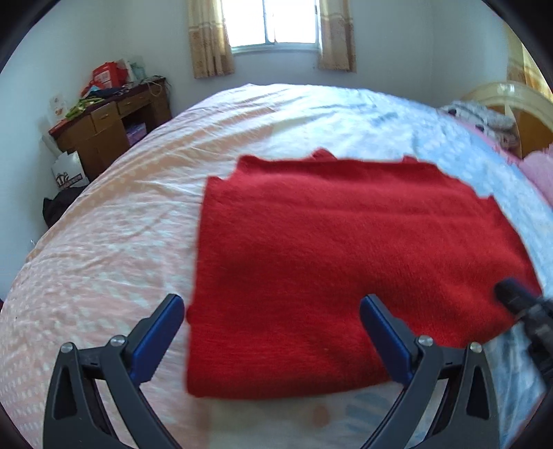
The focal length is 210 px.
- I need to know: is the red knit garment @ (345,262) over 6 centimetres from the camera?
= yes
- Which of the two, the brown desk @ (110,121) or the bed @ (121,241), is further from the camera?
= brown desk
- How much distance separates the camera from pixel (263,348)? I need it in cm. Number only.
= 10.8
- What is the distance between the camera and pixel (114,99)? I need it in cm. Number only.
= 100.6
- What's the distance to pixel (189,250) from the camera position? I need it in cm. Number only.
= 17.8
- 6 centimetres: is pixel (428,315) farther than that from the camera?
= yes
